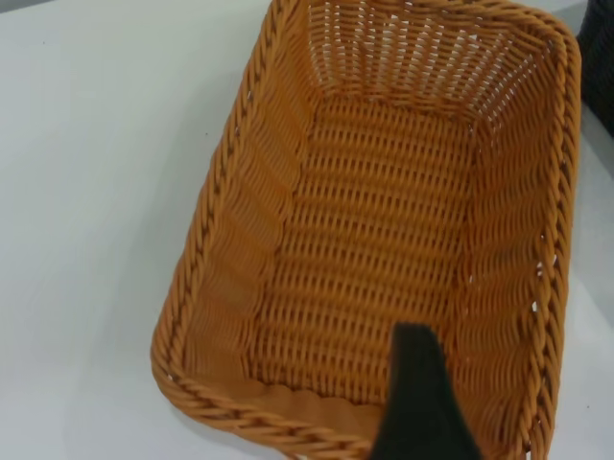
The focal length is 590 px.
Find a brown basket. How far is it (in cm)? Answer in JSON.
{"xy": [384, 230], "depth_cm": 45.7}
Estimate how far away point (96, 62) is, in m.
0.520
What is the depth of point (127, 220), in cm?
46.4
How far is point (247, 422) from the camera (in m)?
0.317
